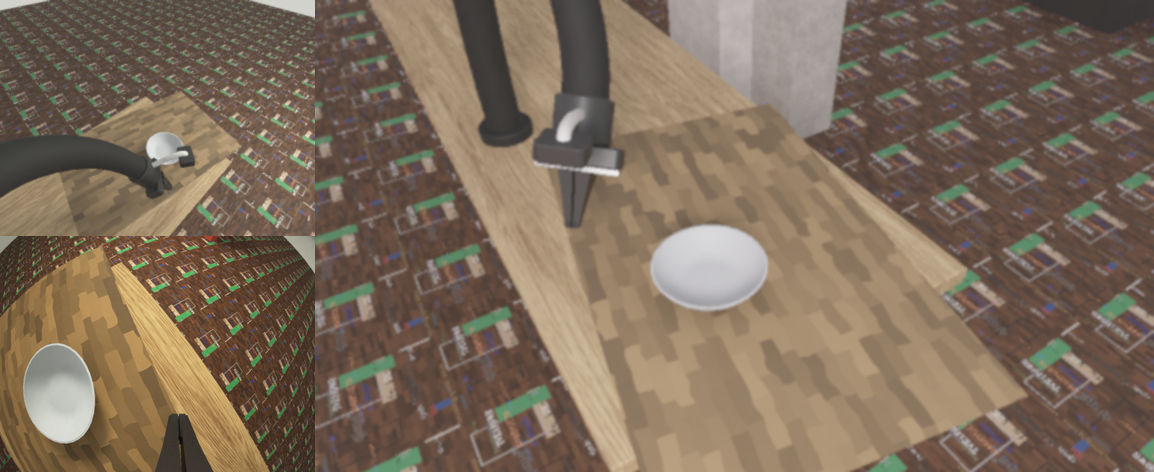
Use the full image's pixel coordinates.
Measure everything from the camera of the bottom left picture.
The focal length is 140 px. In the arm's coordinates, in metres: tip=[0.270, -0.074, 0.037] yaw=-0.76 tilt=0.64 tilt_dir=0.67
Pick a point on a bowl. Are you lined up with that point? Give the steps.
Bowl: at (59, 393)
Where the gripper would land if it went straight down: (168, 404)
Gap right in the image ≈ -0.180 m
Gap up in the image ≈ 0.008 m
Image right, in the arm's axes = (cos(yaw), sin(yaw)) = (cos(-0.76), sin(-0.76)) = (0.725, -0.689)
Image up, in the arm's axes = (-sin(yaw), cos(yaw)) = (0.689, 0.725)
Move = gap right × image right + gap up × image up = -0.180 × (0.725, -0.689) + 0.008 × (0.689, 0.725) = (-0.125, 0.130) m
New position = tip + move = (0.270, -0.074) + (-0.125, 0.130) = (0.145, 0.056) m
Length of the move = √((-0.125)² + 0.130²) = 0.180 m
Lined up (within 0.02 m)? 0.180 ≥ 0.02, so no
